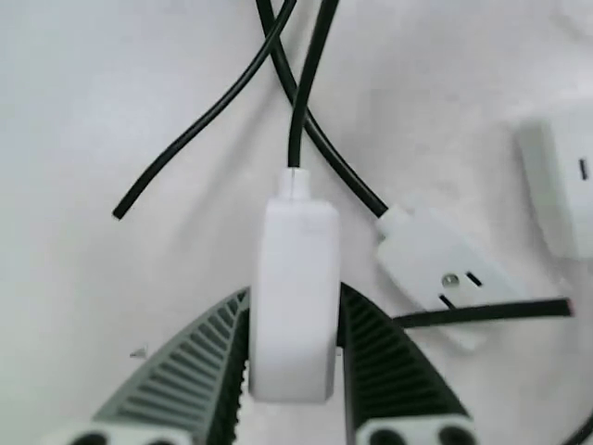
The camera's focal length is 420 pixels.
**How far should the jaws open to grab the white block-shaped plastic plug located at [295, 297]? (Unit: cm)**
approx. 2.2 cm

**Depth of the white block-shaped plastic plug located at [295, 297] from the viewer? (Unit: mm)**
approx. 102 mm

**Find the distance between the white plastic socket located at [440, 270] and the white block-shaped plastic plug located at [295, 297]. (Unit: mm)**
approx. 47 mm

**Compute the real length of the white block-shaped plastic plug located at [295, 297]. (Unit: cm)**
approx. 5.8 cm

